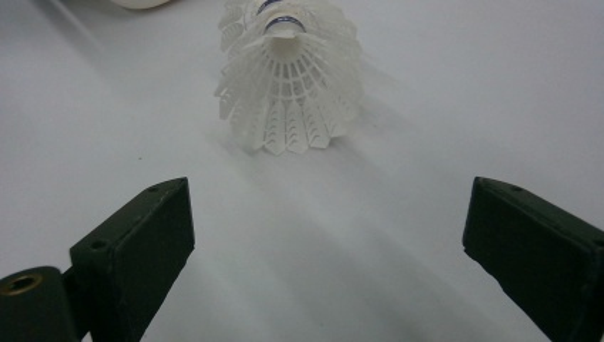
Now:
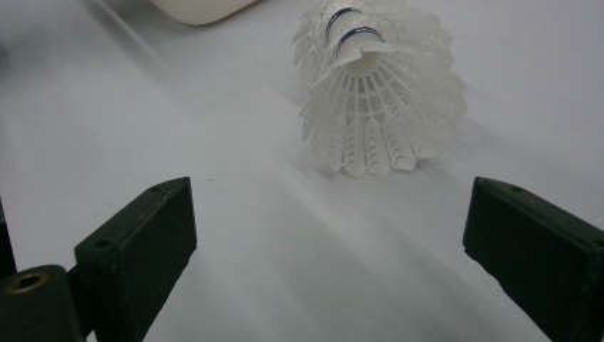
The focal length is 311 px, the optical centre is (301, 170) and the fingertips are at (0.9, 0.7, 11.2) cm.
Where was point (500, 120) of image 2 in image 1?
[408, 104]
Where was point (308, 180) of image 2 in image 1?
[232, 157]
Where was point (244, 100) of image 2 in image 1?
[177, 84]
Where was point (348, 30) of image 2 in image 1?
[272, 19]
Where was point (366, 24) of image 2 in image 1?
[289, 14]
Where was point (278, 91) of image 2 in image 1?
[209, 76]
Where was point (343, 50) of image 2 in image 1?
[266, 37]
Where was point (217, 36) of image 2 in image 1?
[156, 21]
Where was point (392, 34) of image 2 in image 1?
[312, 24]
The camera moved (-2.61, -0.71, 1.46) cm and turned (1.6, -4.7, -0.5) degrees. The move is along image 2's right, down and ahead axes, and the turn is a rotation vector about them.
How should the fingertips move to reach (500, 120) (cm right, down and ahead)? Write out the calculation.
Same point in image 1: (408, 104)
Lens distortion: small
Without the rotation = (408, 104) rotated by (-1.6, 4.7, 0.5) degrees = (437, 112)
Shift in x = 437 - 500 = -63 px
Pixels from centre = 437 - 301 = 136 px
Depth = (focal length · move right - pixels from centre · move ahead) / shift = (311 · (-2.61) - 136 · 1.46) / (-63) = (-811.71 - 198.56) / (-63) = -1010.27 / (-63) = 16.0 cm
Right of the camera ≈ 10.4 cm
Down from the camera ≈ -2.6 cm
Offset = (right, down, depth) - fingertips = (10.4, -2.6, 16.0) - (0.9, 0.7, 11.2) = (9.5, -3.3, 4.8) cm
Between the fingers? no
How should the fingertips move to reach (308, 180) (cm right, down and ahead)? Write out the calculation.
Same point in image 1: (232, 157)
Lens distortion: small
Without the rotation = (232, 157) rotated by (-1.6, 4.7, 0.5) degrees = (258, 165)
Shift in x = 258 - 308 = -50 px
Pixels from centre = 258 - 301 = -43 px
Depth = (focal length · move right - pixels from centre · move ahead) / shift = (311 · (-2.61) - (-43) · 1.46) / (-50) = (-811.71 - (-62.78)) / (-50) = -748.93 / (-50) = 15.0 cm
Right of the camera = (x - centre x) · depth / focal length = (308 - 301) · 15.0 / 311 = 0.3 cm
Down from the camera = (y - centre y) · depth / focal length = (180 - 170) · 15.0 / 311 = 0.5 cm
Offset = (right, down, depth) - fingertips = (0.3, 0.5, 15.0) - (0.9, 0.7, 11.2) = (-0.6, -0.2, 3.8) cm
Between the fingers? no
